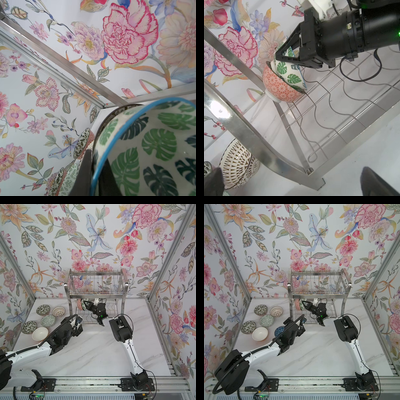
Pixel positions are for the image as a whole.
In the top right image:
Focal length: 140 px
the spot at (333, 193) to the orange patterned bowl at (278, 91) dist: 20cm
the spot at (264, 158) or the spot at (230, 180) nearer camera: the spot at (264, 158)
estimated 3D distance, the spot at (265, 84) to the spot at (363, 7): 22cm
